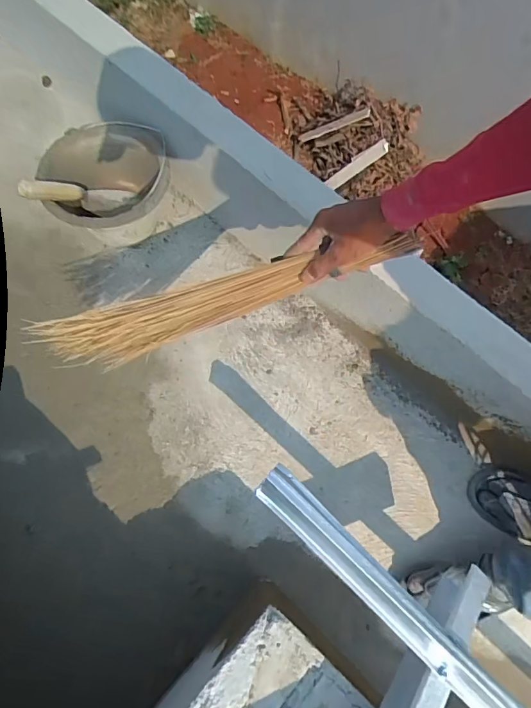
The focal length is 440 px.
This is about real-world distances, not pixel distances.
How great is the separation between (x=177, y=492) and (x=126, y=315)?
0.391 meters

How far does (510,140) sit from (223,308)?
1.280 ft

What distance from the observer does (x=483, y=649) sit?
0.792 meters

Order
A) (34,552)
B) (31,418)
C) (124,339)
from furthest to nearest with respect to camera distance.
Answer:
(31,418) → (34,552) → (124,339)

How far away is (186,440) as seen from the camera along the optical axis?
898 millimetres

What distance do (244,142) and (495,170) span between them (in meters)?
0.565

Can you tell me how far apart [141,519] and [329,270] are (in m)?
0.595

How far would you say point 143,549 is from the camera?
0.818 meters

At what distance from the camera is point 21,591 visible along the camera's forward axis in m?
0.756

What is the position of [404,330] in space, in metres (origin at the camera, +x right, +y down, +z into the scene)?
(0.261, -0.044, 0.832)

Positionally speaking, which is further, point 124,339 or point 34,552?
point 34,552

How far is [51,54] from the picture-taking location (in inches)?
43.64

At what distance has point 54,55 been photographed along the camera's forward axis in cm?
110.1

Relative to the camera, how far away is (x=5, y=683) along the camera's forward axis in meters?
0.684

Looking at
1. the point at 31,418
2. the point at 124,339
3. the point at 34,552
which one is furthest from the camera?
the point at 31,418

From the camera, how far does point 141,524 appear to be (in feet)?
2.742

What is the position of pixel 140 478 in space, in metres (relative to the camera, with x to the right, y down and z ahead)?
(-0.244, 0.242, 0.864)

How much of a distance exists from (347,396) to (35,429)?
63.2 centimetres

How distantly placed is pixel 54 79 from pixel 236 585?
130.5cm

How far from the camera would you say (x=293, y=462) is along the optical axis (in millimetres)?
886

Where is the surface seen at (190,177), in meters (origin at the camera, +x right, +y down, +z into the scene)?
(-0.170, -0.400, 1.006)

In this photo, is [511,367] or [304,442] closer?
[511,367]

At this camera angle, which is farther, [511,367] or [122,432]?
[122,432]
